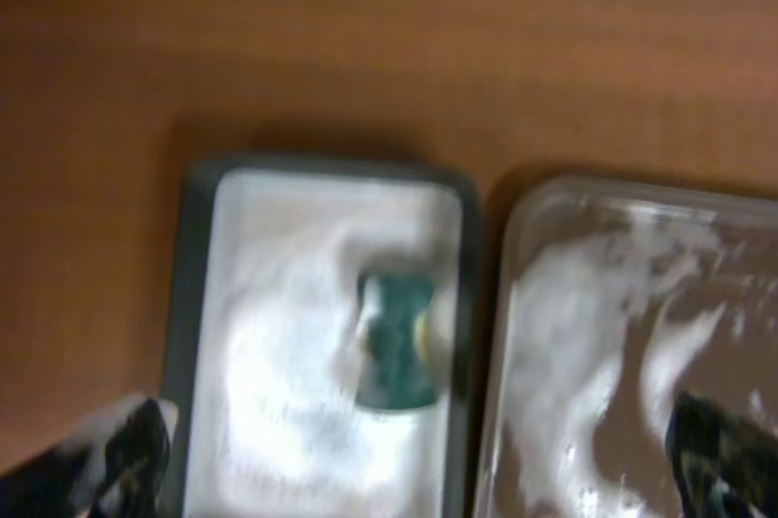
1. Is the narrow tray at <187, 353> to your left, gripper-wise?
Yes
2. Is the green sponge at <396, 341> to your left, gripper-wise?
Yes
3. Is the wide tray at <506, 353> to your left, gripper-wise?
No
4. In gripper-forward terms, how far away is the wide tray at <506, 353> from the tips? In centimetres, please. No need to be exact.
21 centimetres
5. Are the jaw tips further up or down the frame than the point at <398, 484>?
Up
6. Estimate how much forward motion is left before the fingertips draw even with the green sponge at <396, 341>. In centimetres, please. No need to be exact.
19 centimetres
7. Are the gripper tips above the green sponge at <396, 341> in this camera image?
No
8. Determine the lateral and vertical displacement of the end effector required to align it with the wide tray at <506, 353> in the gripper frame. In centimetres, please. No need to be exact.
6 centimetres right, 15 centimetres down
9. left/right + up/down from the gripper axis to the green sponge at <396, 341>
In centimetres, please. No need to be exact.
1 centimetre to the left; 12 centimetres down
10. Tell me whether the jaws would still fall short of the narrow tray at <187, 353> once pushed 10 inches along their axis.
No
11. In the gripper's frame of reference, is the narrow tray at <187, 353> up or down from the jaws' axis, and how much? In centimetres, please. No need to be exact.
14 centimetres down
